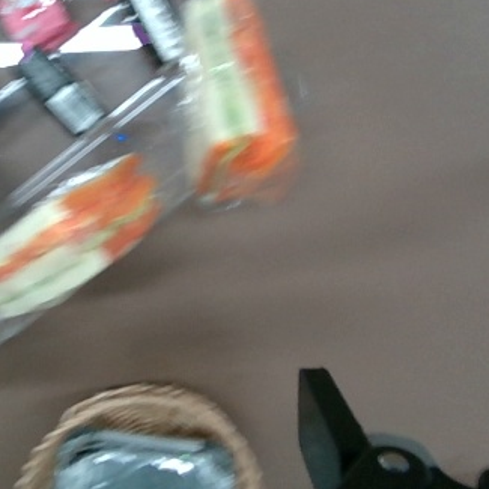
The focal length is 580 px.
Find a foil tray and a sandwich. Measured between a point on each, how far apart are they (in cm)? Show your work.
Foil tray: at (133, 486), depth ≈ 52.9 cm
Sandwich: at (239, 97), depth ≈ 34.2 cm
Difference in the image plane ≈ 34.0 cm
Depth difference = 52.9 - 34.2 = 18.7 cm
Distance = √(difference in the image plane² + depth difference²) = √(34.0² + 18.7²) = 38.8 cm
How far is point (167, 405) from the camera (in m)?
0.536
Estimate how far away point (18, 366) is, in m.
0.578
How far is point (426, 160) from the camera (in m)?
0.594
